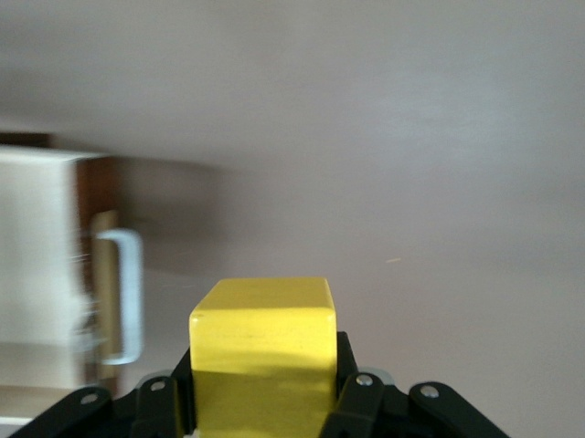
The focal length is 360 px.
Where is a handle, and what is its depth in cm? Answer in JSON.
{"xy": [129, 241], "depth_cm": 49.3}
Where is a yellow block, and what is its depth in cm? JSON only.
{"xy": [262, 332], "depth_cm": 13.5}
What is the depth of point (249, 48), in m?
0.477
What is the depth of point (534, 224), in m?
0.508
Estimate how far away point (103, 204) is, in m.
0.485
